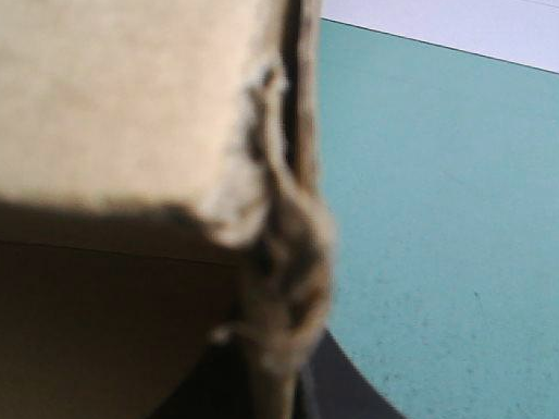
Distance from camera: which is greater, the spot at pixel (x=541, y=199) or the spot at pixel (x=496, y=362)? The spot at pixel (x=541, y=199)
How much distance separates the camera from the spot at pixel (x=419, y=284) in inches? Approx. 11.5 inches
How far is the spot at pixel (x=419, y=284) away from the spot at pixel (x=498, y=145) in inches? Approx. 5.3 inches
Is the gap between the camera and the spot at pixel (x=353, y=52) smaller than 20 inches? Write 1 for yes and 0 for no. 1
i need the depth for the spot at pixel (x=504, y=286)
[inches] Approx. 11.7 inches
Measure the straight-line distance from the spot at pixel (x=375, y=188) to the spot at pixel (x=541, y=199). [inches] Approx. 4.0 inches
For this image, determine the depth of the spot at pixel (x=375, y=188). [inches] Approx. 13.1 inches
